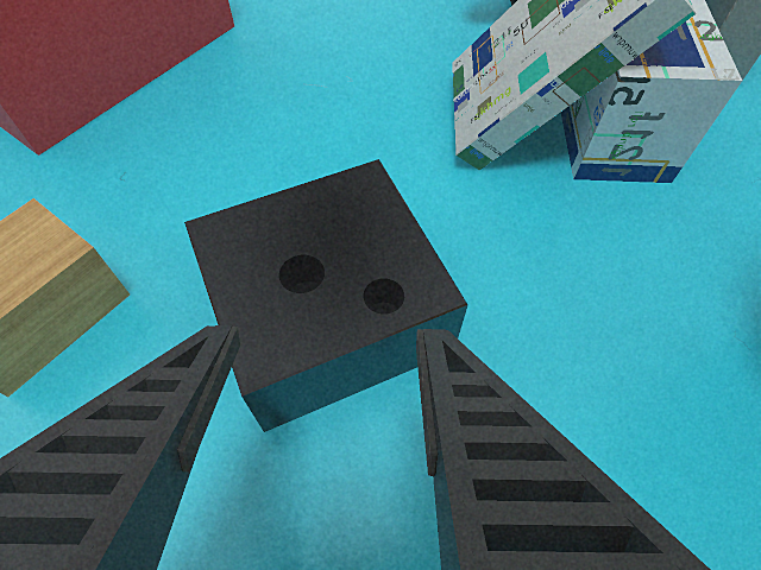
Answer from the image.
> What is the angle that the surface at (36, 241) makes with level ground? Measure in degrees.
Around 0 degrees
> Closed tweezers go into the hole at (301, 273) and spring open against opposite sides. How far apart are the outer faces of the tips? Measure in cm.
Around 1.4 cm
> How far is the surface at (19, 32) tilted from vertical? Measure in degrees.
Around 0 degrees
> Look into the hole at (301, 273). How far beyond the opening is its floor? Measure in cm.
Around 1.6 cm
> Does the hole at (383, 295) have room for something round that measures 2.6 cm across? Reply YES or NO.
NO
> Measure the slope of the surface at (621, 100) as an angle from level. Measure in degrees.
Around 90 degrees
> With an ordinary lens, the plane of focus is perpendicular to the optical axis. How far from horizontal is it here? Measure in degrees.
Around 31 degrees
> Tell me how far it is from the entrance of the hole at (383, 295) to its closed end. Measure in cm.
Around 1.5 cm
